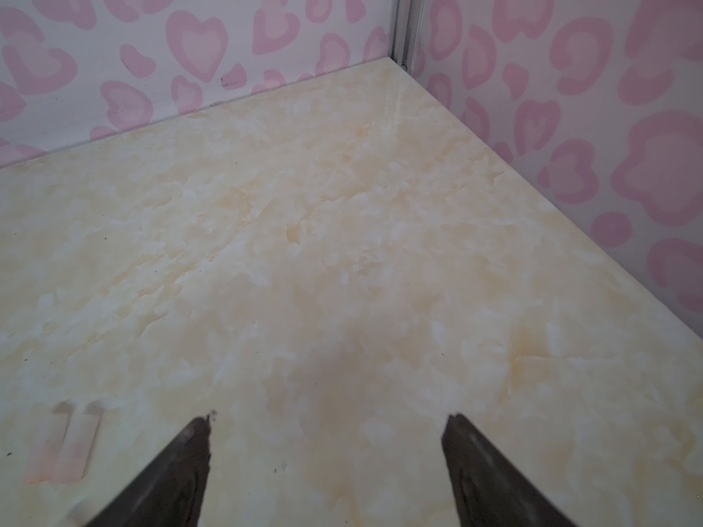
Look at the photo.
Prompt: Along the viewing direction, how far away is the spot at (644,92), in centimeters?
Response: About 27 centimeters.

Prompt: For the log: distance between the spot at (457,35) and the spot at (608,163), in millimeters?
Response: The distance is about 241 millimeters.

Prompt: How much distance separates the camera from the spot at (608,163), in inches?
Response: It's 12 inches away.

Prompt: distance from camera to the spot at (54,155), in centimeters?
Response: I'd estimate 33 centimeters.

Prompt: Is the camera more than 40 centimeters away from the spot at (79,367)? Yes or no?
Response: no

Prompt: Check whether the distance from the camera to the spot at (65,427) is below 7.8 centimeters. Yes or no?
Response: no

